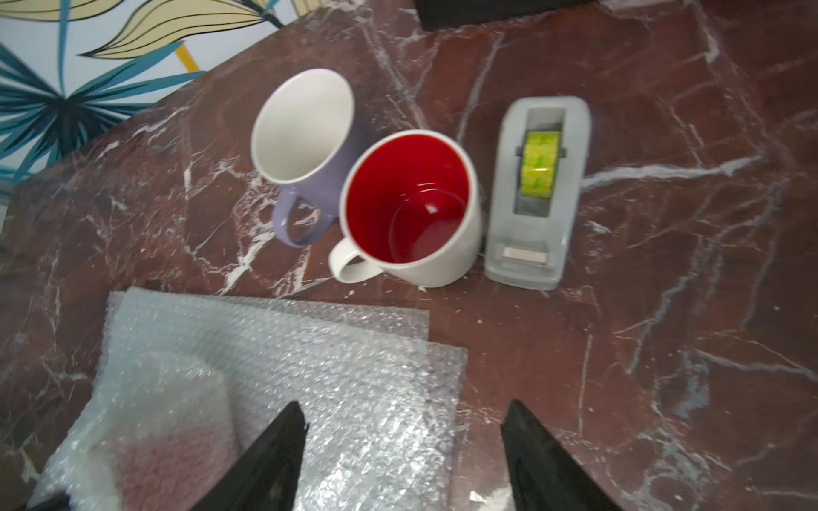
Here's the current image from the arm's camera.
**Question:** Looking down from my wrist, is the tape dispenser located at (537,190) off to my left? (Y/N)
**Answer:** N

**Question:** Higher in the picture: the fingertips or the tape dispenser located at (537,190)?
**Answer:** In the picture, the tape dispenser located at (537,190) appears higher than the fingertips.

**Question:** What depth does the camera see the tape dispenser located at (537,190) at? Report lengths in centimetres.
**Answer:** The tape dispenser located at (537,190) sits 18.1 cm from the camera.

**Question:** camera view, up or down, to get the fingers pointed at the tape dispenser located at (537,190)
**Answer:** To point right at the tape dispenser located at (537,190), the image-frame shift for the gripper is up.

